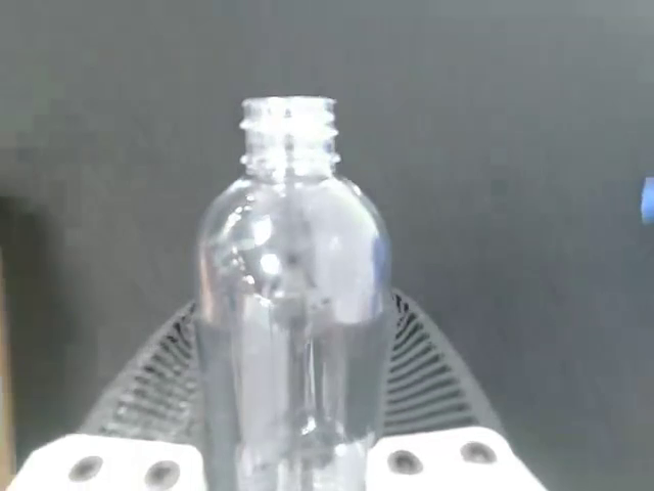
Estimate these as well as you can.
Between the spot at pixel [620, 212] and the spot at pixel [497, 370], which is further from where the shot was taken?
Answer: The spot at pixel [620, 212] is further away.
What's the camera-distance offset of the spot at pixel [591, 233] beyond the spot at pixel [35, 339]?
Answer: 5.3 centimetres, approximately.
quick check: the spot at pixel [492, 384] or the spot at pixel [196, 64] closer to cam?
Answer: Looks like the spot at pixel [492, 384].
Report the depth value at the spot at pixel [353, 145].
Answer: It's 26.9 centimetres away.
